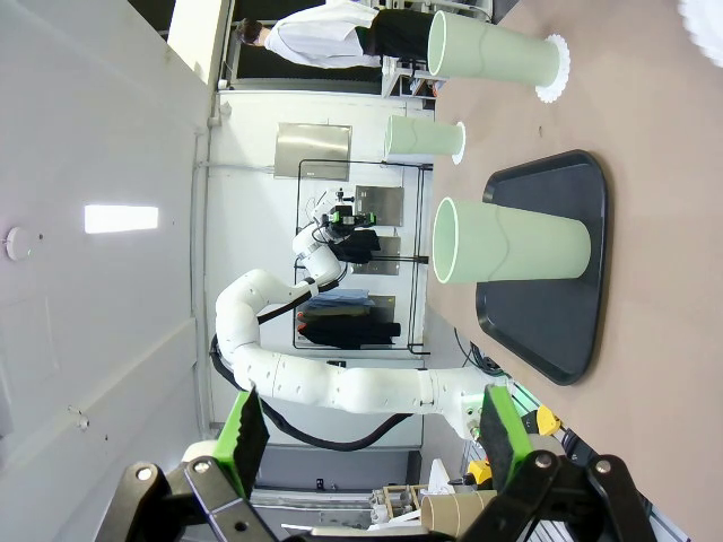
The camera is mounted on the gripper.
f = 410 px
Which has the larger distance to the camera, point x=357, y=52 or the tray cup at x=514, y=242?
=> point x=357, y=52
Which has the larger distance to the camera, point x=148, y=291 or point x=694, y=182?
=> point x=148, y=291
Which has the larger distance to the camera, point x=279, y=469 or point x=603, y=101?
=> point x=279, y=469
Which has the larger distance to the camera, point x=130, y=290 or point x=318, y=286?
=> point x=130, y=290
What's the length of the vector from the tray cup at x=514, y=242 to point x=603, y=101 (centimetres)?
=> 19 cm
